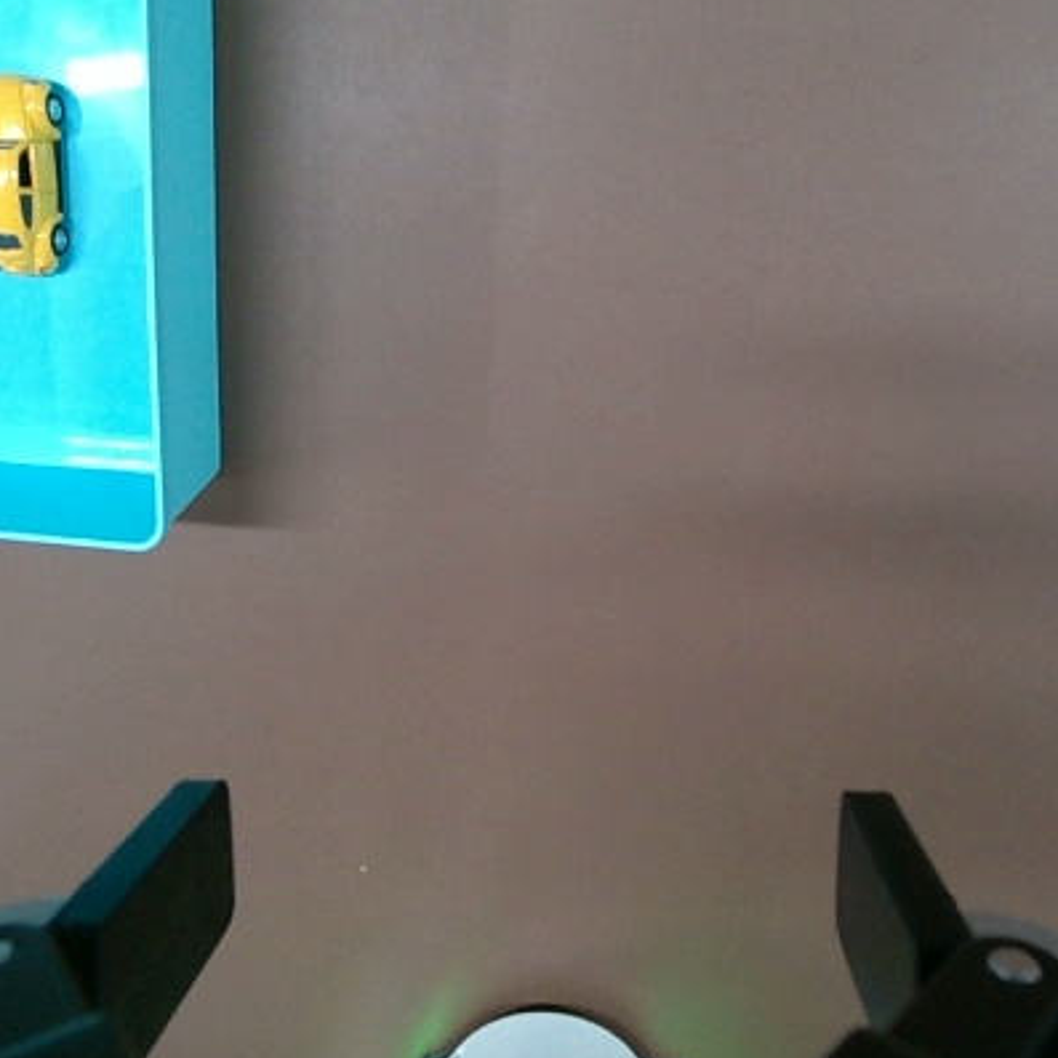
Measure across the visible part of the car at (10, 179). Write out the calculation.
Actual size: about 10.3 cm
Opposite edges: (6, 75), (14, 272)
Size in the image = sqrt((14 - 6)^2 + (272 - 75)^2) = 197 px
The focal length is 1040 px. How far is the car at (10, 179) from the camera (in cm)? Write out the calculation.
Distance from the camera = focal length * actual size / size in the image = 1040 * 10.3 / 197 = 54.4 cm
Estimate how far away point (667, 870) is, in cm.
67.0
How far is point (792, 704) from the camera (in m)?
0.638
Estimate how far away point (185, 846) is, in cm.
14.1
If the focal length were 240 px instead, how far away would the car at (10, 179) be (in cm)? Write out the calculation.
Distance from the camera = focal length * actual size / size in the image = 240 * 10.3 / 197 = 12.5 cm
